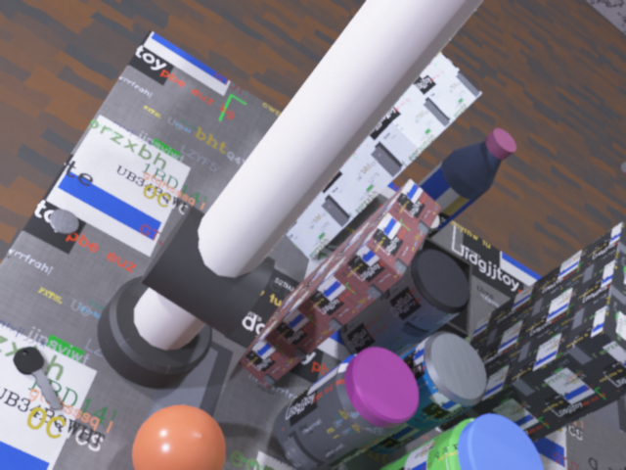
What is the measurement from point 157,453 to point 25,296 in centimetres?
17.0

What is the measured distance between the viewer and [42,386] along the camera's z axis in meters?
0.58

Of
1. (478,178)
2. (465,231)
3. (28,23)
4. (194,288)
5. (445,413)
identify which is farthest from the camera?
(28,23)

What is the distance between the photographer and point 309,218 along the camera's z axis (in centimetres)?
77.9

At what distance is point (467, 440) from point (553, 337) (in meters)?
0.16

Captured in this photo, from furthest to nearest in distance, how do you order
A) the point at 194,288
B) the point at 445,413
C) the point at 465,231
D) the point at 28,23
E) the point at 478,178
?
1. the point at 28,23
2. the point at 465,231
3. the point at 478,178
4. the point at 445,413
5. the point at 194,288

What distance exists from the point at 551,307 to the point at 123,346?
15.69 inches

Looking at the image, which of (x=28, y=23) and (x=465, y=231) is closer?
(x=465, y=231)

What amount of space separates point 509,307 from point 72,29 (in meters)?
1.42

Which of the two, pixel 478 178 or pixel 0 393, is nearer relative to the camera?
pixel 0 393

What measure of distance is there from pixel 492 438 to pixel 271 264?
0.21 metres

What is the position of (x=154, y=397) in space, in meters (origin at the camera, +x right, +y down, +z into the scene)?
(-0.125, 0.128, 0.628)

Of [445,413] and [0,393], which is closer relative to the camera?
[0,393]

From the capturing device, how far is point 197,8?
2198mm

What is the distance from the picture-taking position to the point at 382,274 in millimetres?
565

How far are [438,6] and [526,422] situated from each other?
439 millimetres

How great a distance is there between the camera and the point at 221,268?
54.1 cm

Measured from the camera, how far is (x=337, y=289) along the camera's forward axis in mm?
591

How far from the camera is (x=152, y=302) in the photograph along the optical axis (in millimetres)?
590

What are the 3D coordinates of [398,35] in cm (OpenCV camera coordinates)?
(4.7, -10.9, 43.8)

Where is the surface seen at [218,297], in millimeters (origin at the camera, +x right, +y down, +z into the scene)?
(-65, 43, 548)

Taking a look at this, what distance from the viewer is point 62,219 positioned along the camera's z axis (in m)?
0.67

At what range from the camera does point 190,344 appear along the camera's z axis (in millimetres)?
630
